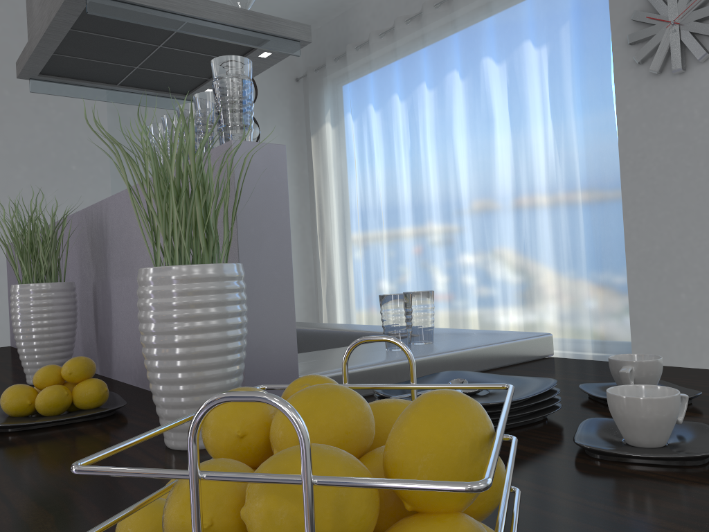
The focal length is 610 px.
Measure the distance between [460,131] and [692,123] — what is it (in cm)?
167

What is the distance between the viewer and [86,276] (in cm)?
168

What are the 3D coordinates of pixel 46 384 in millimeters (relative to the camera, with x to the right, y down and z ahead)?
(-531, 203, 1057)

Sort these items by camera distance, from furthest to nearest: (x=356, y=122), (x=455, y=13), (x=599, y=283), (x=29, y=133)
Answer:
(x=356, y=122) → (x=455, y=13) → (x=29, y=133) → (x=599, y=283)

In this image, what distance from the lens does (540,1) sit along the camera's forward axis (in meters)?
3.88

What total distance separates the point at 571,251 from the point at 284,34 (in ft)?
7.52

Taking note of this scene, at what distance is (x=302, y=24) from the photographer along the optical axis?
97.2 inches

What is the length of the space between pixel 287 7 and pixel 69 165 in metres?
2.55

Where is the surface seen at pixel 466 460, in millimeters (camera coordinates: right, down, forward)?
(51, 89, 280)

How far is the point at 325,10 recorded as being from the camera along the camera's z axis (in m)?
5.59

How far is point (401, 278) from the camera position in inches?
200

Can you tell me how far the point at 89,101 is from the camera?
4.11 meters

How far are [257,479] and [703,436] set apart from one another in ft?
2.09

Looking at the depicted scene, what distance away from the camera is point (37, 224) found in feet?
5.03

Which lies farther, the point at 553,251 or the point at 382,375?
the point at 553,251

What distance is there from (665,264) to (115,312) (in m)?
2.87

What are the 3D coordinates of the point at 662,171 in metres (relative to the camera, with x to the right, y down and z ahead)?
(1.64, -0.50, 3.27)

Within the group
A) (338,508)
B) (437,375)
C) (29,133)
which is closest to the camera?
(338,508)

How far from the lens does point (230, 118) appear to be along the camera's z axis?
104cm

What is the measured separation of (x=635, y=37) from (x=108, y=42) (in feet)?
8.74

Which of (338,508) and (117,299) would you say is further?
(117,299)

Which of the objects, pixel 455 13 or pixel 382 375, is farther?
pixel 455 13

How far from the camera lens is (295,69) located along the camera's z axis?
6.17 m
